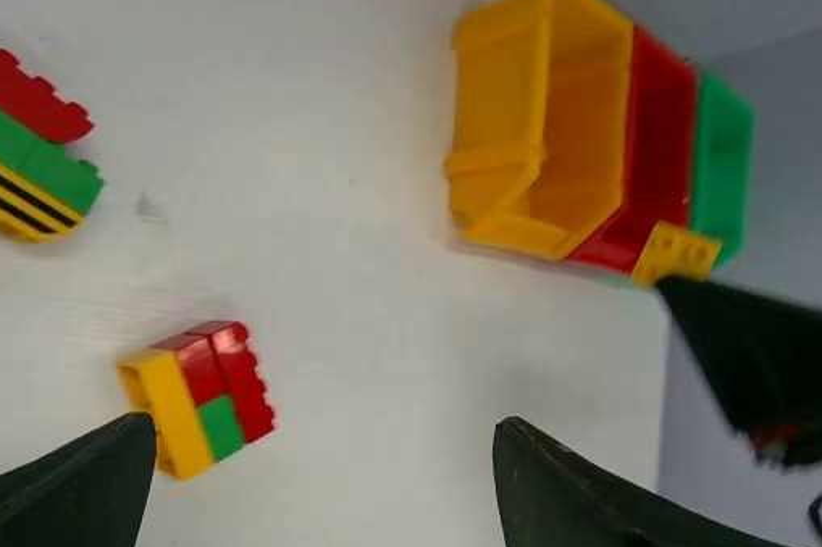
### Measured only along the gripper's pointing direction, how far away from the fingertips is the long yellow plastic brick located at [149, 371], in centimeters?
Something like 10.1 centimeters.

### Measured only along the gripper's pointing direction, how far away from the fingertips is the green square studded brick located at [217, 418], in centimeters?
Something like 9.8 centimeters.

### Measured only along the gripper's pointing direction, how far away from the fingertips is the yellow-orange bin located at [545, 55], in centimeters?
Something like 32.5 centimeters.

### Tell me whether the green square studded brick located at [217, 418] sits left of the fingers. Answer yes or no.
Yes

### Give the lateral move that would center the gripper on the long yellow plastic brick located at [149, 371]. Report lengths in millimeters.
I'd say 86 millimeters left.

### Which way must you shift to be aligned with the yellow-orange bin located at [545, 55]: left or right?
Right.

